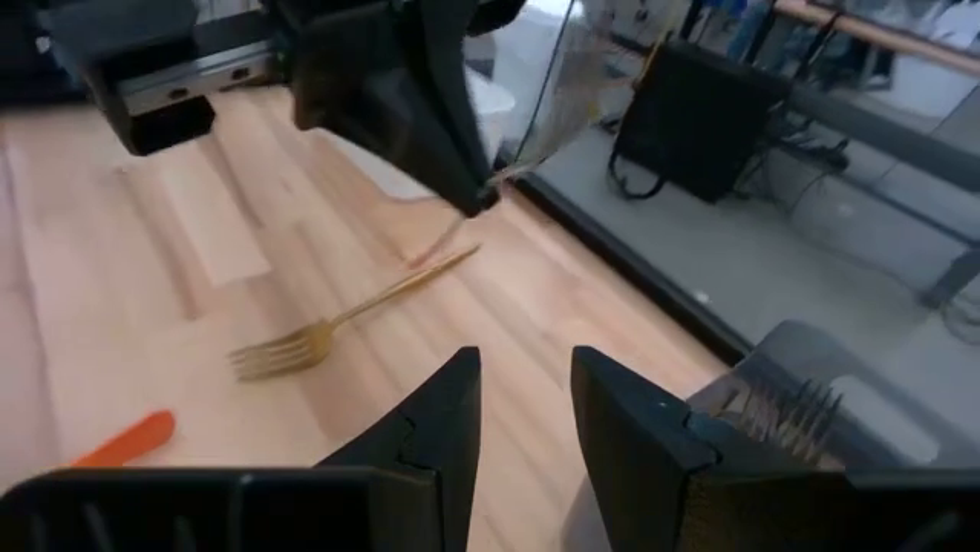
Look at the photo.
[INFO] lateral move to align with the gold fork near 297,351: Left 0.127 metres.
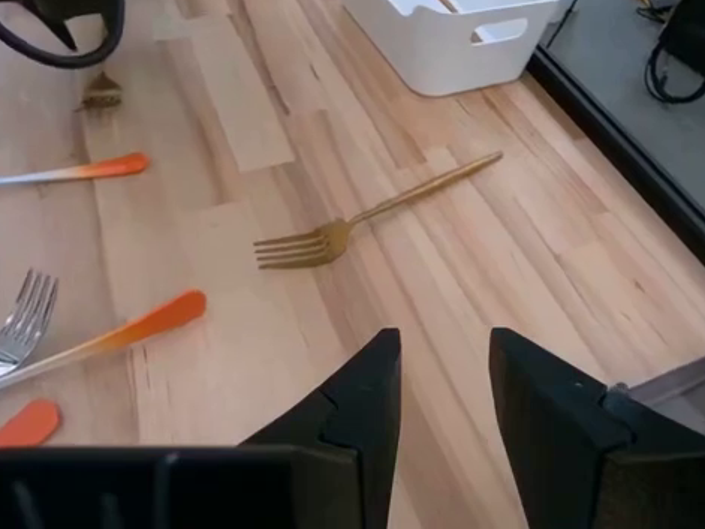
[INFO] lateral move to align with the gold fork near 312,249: Left 0.071 metres.
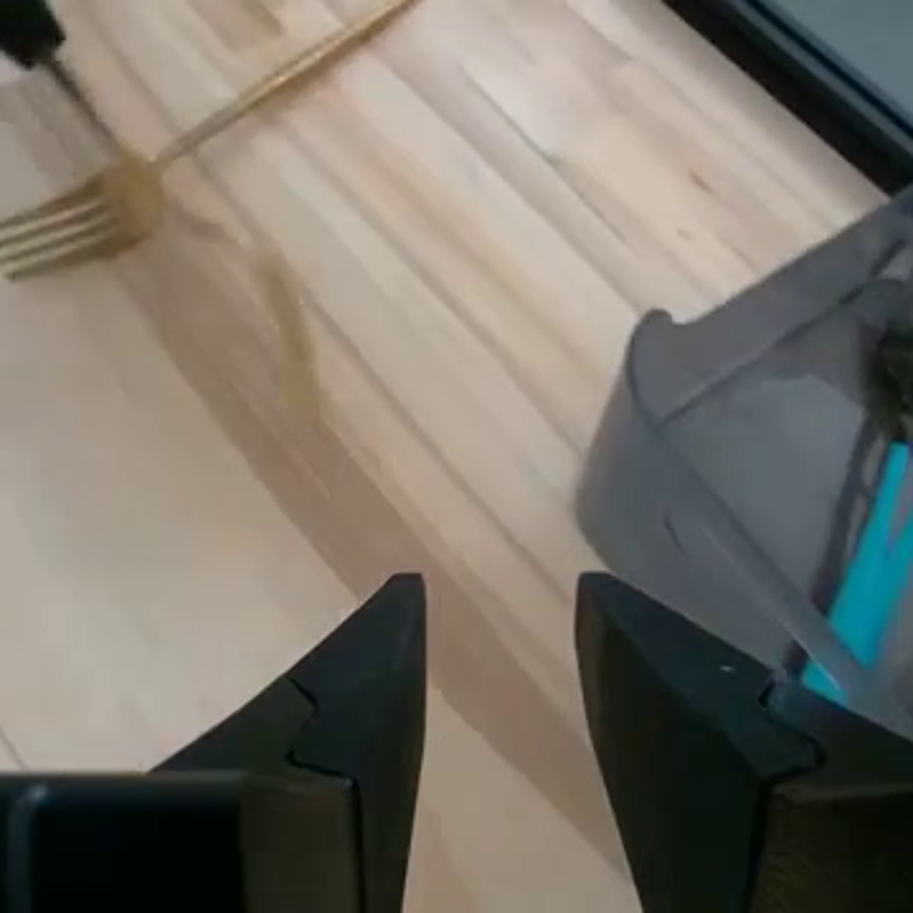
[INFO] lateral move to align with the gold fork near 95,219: Left 0.128 metres.
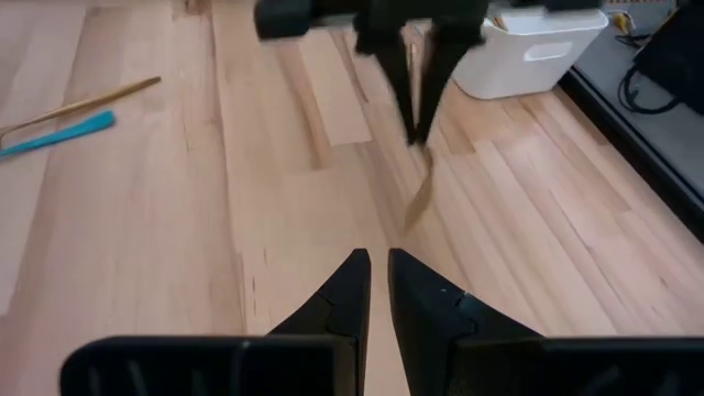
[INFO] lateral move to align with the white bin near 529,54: Right 0.165 metres.
